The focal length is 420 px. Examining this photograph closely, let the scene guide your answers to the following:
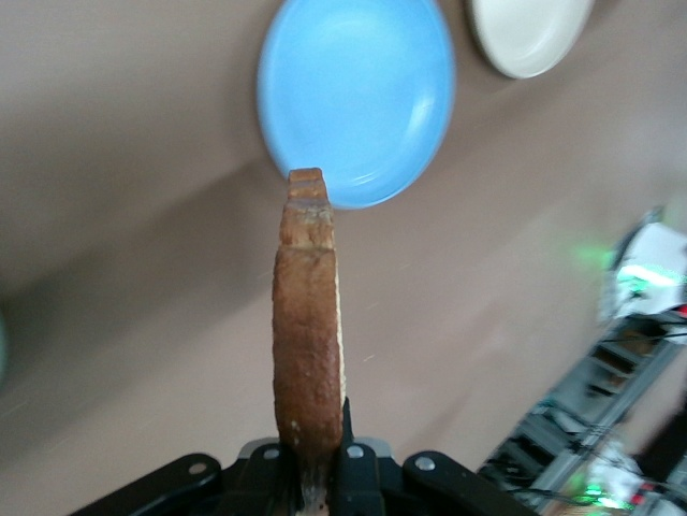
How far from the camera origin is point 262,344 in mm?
433

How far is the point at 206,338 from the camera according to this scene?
395 mm

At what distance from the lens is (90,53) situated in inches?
10.68

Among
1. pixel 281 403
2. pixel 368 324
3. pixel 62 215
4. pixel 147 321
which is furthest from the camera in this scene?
pixel 368 324

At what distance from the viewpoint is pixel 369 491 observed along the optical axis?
0.307 ft

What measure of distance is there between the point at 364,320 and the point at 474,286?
19.3cm

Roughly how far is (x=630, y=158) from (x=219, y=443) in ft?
2.549

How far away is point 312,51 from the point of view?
342mm

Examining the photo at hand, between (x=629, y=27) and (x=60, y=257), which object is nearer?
(x=60, y=257)

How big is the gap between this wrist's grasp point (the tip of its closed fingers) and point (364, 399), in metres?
0.413

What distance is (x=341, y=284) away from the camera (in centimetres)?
46.2

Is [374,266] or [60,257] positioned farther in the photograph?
[374,266]

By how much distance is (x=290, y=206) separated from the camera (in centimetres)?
14.7

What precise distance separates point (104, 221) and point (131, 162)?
0.049 metres

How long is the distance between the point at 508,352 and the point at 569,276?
0.179 metres

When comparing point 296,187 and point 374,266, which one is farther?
point 374,266

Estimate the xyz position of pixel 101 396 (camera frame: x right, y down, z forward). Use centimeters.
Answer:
(-21.3, 11.6, 35.8)

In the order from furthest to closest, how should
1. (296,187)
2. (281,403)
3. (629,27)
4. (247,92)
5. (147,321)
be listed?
(629,27) → (147,321) → (247,92) → (296,187) → (281,403)

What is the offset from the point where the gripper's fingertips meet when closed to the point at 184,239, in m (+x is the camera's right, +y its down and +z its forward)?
(-0.127, -0.082, 0.185)

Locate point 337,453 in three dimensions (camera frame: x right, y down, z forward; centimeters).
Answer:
(-0.3, 5.4, 11.8)

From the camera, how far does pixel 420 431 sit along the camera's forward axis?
664mm

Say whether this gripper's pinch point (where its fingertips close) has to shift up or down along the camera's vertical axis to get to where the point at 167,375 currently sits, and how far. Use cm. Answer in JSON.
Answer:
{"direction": "down", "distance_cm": 4.3}

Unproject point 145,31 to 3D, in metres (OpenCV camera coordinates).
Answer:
(-0.138, -0.158, 0.283)

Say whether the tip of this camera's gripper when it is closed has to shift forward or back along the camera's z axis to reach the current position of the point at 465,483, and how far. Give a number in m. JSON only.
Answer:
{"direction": "back", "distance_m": 0.062}

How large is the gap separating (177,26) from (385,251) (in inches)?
11.56

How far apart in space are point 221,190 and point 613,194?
2.254 ft

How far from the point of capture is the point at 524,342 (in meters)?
0.744
